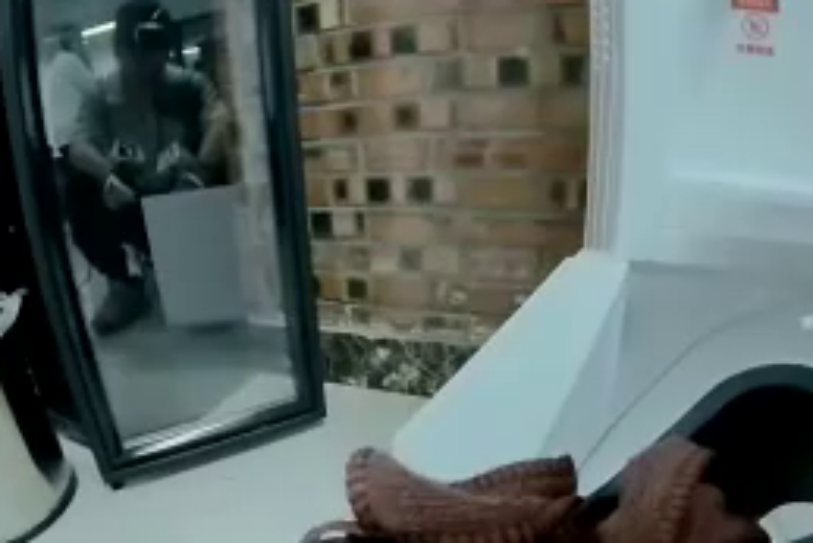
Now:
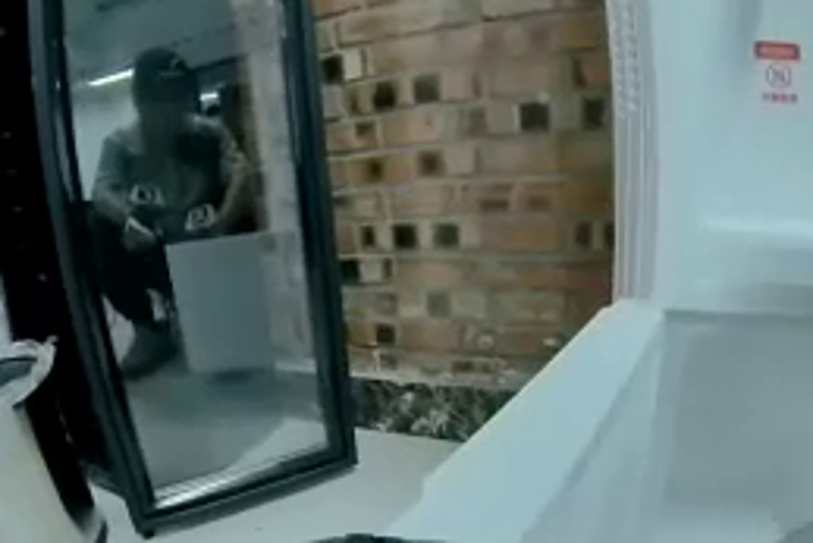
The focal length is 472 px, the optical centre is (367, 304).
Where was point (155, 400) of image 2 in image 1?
[126, 353]
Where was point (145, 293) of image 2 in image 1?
[121, 248]
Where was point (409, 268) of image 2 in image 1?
[382, 222]
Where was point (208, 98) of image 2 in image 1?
[191, 52]
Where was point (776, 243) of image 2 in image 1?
[744, 195]
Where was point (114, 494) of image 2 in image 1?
[82, 445]
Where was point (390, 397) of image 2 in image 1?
[361, 351]
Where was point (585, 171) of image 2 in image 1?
[562, 128]
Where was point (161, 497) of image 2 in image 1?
[129, 448]
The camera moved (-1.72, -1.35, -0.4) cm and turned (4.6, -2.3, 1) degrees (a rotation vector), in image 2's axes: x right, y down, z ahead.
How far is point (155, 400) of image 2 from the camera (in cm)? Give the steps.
Match in image 1: (126, 353)
Lens distortion: too large to triangulate
Depth by eye ≈ 64.8 cm
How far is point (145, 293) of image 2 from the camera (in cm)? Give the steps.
Match in image 1: (121, 248)
Lens distortion: too large to triangulate
Depth by eye ≈ 61.6 cm
